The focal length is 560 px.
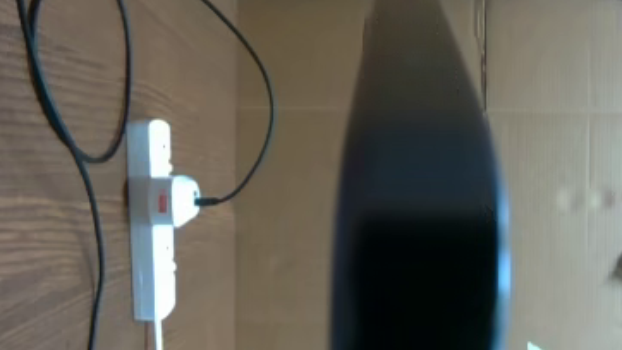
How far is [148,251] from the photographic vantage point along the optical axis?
1.890ft

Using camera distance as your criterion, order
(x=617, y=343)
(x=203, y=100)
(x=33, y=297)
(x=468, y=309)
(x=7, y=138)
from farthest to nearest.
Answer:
(x=617, y=343) → (x=203, y=100) → (x=33, y=297) → (x=7, y=138) → (x=468, y=309)

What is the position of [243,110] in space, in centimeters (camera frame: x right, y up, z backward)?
(-11.8, 11.4, -101.9)

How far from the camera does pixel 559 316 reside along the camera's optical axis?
3.127 feet

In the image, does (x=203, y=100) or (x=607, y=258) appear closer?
(x=203, y=100)

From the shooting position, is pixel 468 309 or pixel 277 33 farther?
pixel 277 33

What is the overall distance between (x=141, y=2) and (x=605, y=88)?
0.771 meters

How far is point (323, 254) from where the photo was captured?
1.000 m

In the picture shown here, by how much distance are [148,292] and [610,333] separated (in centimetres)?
80.7

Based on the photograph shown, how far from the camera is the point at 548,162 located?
37.55 inches

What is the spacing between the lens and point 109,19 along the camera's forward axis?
53.4 cm

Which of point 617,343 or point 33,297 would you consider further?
point 617,343

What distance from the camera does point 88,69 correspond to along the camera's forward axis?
49.8cm

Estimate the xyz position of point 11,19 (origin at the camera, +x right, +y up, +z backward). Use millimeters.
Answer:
(-199, 103, -396)

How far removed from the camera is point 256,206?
101.5 centimetres

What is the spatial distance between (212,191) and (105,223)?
12.93 inches

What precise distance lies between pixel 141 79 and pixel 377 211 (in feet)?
1.949

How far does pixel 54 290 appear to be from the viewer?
1.449ft

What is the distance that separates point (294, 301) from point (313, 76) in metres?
0.404

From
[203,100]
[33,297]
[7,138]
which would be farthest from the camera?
[203,100]

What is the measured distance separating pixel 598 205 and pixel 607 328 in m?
0.224

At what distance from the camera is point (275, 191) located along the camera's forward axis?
1.012m

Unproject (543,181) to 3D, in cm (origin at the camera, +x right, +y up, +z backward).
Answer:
(41.4, -1.0, -95.5)
